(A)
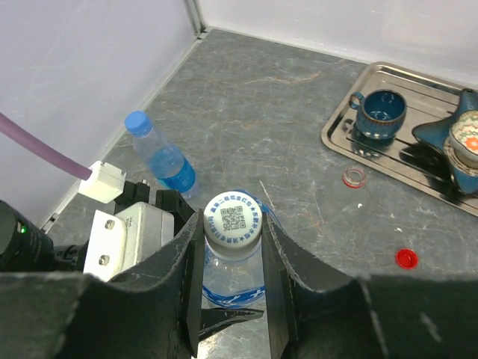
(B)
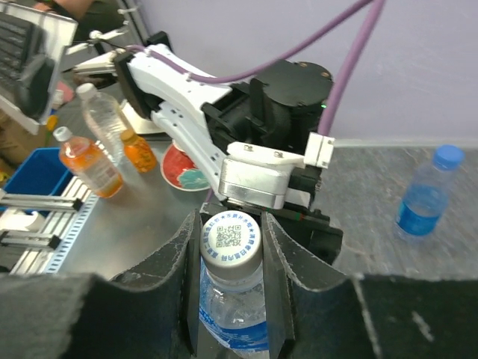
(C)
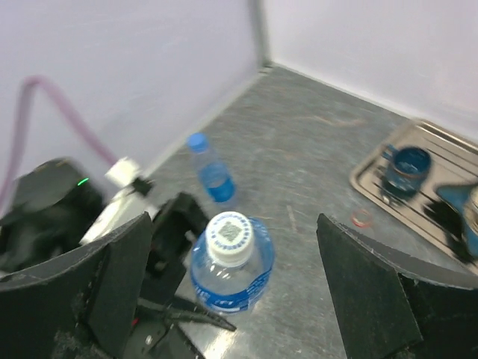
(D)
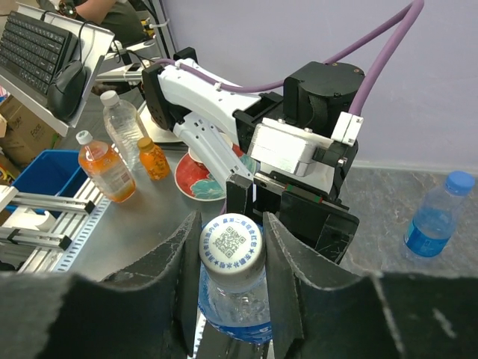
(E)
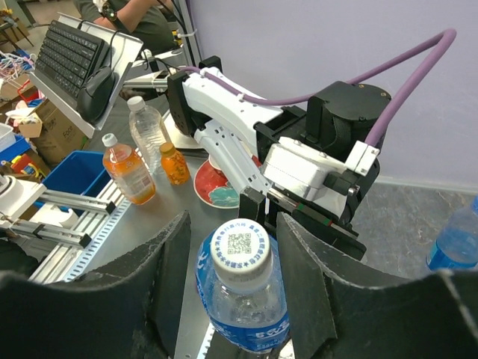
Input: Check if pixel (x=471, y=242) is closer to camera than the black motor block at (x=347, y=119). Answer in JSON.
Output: {"result": false}
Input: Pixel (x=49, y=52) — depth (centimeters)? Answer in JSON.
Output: {"result_cm": 68.9}
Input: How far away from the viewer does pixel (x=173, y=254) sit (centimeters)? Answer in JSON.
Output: {"result_cm": 10.4}
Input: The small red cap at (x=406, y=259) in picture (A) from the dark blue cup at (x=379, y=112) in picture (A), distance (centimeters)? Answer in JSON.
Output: {"result_cm": 27.4}
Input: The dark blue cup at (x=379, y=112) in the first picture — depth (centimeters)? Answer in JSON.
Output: {"result_cm": 55.8}
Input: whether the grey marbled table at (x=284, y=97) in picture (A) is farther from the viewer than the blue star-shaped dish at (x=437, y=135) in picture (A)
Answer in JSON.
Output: {"result": true}
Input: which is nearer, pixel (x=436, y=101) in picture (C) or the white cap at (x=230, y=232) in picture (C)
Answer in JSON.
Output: {"result": "white cap at (x=230, y=232) in picture (C)"}
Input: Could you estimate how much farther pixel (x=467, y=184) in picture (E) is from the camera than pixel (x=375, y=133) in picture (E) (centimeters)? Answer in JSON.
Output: {"result_cm": 53.3}
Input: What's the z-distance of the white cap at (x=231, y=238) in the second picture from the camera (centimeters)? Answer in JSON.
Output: {"result_cm": 12.0}
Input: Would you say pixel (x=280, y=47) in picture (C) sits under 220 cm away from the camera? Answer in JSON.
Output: {"result": true}
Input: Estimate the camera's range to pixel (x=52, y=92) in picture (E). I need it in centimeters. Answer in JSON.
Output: {"result_cm": 64.7}
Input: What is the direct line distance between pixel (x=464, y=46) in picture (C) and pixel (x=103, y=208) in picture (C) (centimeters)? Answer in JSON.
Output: {"result_cm": 68.7}
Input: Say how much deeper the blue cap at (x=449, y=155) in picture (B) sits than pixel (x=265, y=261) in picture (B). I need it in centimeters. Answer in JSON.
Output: {"result_cm": 29.7}
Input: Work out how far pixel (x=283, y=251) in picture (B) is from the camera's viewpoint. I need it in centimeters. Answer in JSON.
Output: {"result_cm": 9.3}
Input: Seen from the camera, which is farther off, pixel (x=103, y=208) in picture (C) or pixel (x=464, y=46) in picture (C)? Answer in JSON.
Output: {"result": "pixel (x=464, y=46) in picture (C)"}
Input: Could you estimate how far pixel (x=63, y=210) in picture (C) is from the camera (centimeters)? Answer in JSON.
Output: {"result_cm": 26.0}
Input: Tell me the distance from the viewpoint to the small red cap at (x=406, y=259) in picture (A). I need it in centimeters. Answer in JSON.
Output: {"result_cm": 45.6}
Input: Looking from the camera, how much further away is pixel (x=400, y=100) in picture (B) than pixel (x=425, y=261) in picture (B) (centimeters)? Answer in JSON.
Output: {"result_cm": 15.1}
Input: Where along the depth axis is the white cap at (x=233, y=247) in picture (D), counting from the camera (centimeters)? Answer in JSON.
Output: {"result_cm": 12.4}
